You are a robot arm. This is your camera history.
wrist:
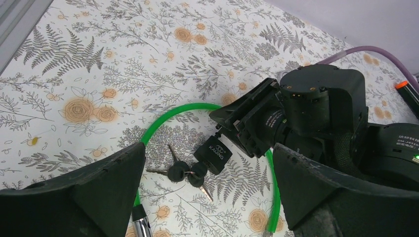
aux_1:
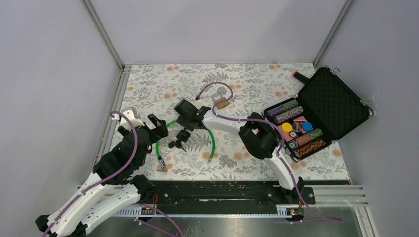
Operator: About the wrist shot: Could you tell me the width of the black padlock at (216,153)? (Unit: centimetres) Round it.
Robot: About 5 centimeters
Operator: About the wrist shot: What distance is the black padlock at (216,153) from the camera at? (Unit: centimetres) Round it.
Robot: About 37 centimeters
